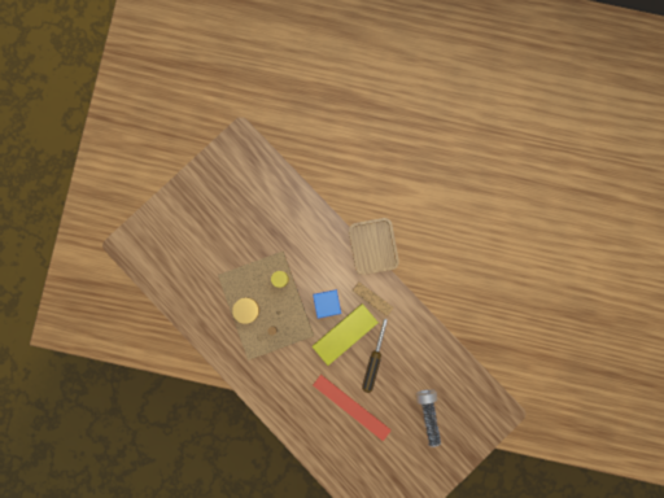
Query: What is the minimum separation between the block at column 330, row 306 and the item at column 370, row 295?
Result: 0.9 inches.
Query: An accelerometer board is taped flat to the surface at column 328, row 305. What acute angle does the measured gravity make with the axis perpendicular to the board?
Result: 0°.
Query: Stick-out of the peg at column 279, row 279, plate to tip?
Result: 1.2 inches.
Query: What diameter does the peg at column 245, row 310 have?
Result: 1.5 inches.
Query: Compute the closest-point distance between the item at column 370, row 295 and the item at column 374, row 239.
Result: 0.5 inches.
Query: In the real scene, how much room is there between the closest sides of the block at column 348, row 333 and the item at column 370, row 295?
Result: 0.3 inches.
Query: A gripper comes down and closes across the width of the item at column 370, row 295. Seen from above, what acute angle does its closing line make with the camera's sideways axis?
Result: 53°.
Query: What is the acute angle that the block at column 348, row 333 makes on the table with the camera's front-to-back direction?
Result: 50°.
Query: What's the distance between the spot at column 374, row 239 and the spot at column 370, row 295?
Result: 3.4 inches.
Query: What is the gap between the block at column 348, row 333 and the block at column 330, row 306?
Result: 0.4 inches.
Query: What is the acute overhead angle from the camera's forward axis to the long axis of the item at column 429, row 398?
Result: 9°.
